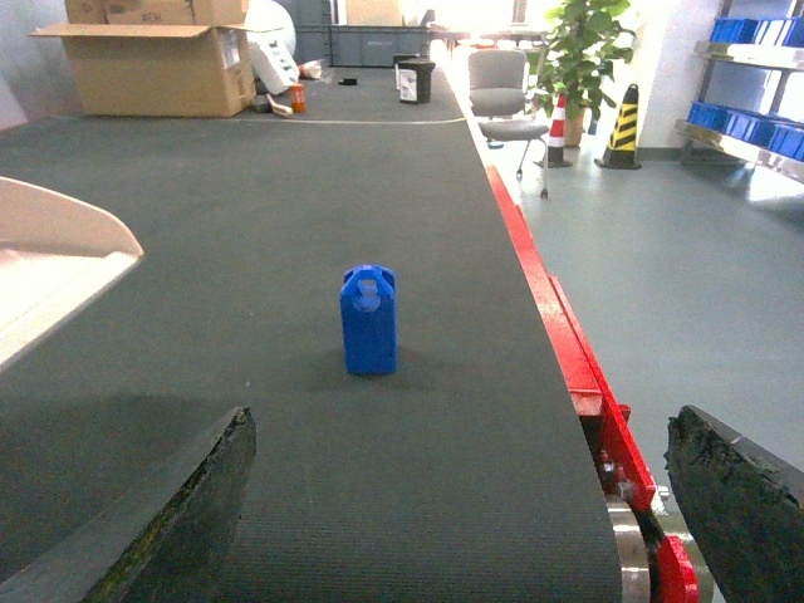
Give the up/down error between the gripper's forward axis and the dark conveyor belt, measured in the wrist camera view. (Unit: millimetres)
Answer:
down: 217
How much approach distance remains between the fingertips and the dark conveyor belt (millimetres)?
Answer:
178
